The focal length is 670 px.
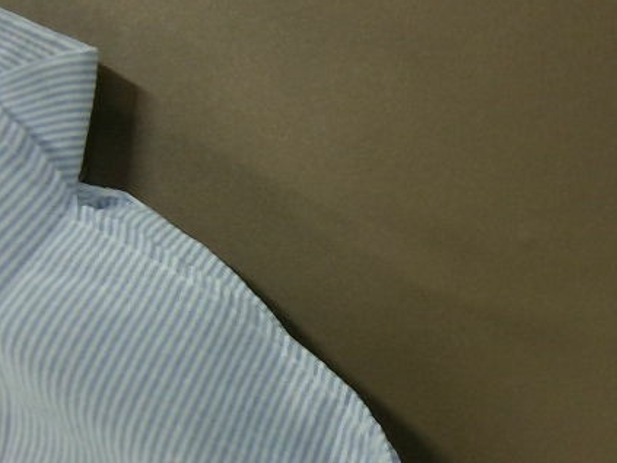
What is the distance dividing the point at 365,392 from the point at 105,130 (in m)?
0.108

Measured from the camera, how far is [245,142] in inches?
7.69

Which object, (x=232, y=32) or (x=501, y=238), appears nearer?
(x=501, y=238)

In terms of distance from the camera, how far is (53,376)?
0.572ft

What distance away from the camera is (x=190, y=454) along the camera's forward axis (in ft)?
0.543

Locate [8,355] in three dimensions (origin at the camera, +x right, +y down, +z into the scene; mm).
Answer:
(-77, 32, 178)

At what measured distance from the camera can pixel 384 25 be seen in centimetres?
18.8

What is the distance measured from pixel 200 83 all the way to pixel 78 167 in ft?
0.138

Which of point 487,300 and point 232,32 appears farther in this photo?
point 232,32

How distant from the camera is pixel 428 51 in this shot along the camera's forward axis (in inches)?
7.28

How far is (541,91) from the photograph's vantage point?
0.177 m

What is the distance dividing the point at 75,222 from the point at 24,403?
5.0 cm

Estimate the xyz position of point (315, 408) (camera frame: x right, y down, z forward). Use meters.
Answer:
(0.002, 0.045, 0.169)

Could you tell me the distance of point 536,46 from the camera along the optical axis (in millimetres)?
178

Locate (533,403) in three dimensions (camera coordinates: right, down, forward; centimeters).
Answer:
(5.9, 4.5, 17.2)

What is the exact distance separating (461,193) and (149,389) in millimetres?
95

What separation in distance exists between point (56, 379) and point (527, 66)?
0.147 metres

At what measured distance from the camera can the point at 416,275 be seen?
0.181 m

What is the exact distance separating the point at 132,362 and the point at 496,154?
0.358 ft

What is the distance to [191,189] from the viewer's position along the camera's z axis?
0.650 ft
